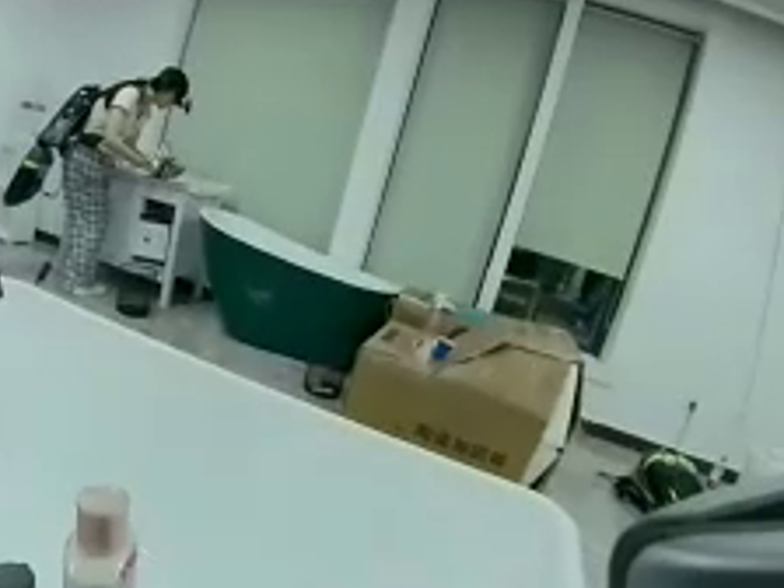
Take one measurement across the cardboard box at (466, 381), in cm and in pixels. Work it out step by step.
Physical span: about 84.5 cm
Edge pixels: (362, 347), (575, 418)
Span in the image = sqrt((575 - 362)^2 + (418 - 347)^2) = 225 px
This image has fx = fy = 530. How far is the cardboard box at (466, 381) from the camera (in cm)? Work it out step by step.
Depth = focal length * physical span / span in the image = 530 * 84.5 / 225 = 199.0 cm
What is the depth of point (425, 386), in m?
1.97
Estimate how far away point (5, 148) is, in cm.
404.9
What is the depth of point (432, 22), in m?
3.23
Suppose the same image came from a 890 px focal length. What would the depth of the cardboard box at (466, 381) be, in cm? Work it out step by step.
Depth = focal length * physical span / span in the image = 890 * 84.5 / 225 = 334.2 cm
